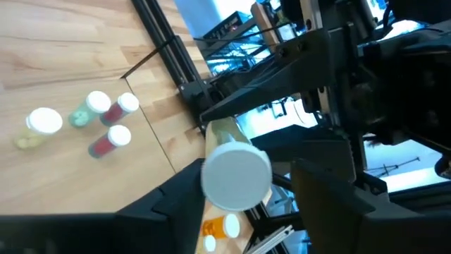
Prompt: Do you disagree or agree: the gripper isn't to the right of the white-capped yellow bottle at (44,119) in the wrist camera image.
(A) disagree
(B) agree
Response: A

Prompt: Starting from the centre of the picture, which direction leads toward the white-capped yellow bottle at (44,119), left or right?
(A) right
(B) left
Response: B

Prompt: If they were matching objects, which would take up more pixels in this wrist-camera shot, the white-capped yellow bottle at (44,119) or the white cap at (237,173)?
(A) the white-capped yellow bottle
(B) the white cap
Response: B

